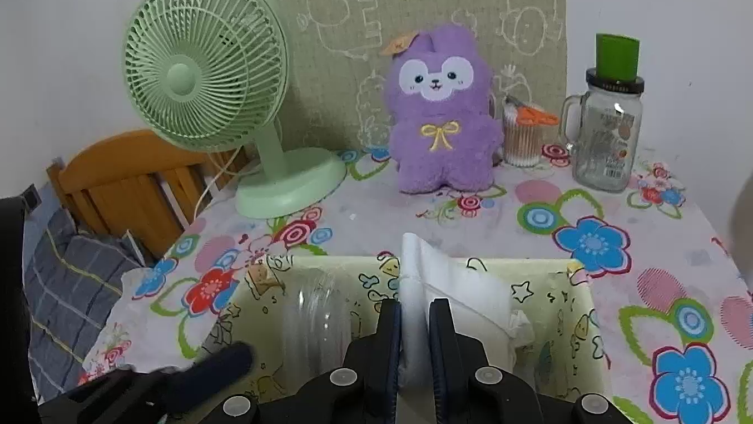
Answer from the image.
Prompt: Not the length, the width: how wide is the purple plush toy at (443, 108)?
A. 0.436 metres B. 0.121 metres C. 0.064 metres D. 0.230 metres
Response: B

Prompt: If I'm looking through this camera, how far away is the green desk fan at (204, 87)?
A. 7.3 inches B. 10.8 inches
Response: B

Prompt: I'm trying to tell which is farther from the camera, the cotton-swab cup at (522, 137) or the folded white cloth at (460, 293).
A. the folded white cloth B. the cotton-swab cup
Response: B

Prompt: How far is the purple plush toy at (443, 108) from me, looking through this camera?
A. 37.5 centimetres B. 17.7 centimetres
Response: A

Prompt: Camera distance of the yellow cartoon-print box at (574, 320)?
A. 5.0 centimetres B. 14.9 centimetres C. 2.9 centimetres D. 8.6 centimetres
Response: B

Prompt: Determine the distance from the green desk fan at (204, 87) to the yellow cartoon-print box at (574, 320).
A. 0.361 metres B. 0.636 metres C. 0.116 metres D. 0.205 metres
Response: A

